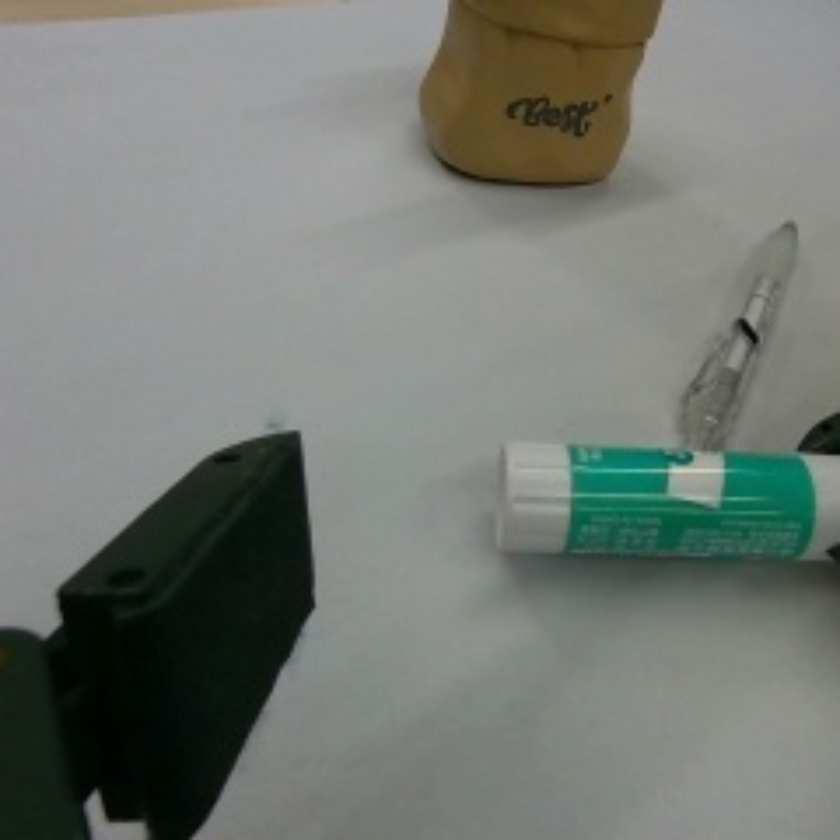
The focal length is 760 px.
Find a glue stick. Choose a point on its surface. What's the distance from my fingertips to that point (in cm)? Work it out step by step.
Where the fingertips would meet: pixel (600, 471), depth: about 11.4 cm
Glue stick: pixel (593, 498), depth: about 16.7 cm
Forward = object depth - fingertip depth = 16.7 - 11.4 = 5.3 cm
Right of the fingertips: about 0.3 cm
Down from the fingertips: about 1.0 cm
Total distance = sqrt(forward^2 + right^2 + down^2) = sqrt(5.3^2 + 0.3^2 + 1.0^2) = 5.4 cm
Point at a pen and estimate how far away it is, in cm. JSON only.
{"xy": [719, 386], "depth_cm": 23.0}
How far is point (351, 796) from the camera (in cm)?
13.9
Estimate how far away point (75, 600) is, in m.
0.064
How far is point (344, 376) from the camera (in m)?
0.213
